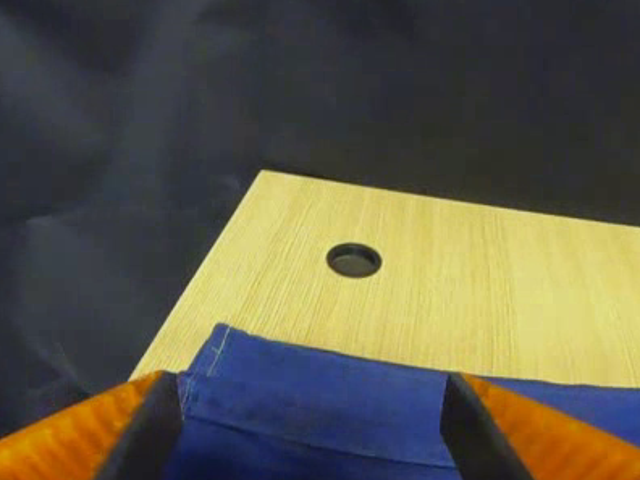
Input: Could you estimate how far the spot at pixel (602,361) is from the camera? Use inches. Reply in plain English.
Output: The depth is 16.6 inches.
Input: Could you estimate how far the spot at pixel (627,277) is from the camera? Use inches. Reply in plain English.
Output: The depth is 20.5 inches.
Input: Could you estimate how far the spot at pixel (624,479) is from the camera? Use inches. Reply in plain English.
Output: The depth is 3.4 inches.
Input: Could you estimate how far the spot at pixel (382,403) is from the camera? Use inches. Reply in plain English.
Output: The depth is 13.7 inches.
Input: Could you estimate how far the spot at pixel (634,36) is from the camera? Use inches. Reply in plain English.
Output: The depth is 15.7 inches.
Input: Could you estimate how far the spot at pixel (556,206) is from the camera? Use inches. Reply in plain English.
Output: The depth is 23.3 inches.
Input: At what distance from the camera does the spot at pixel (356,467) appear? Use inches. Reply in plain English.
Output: I'd estimate 12.0 inches.
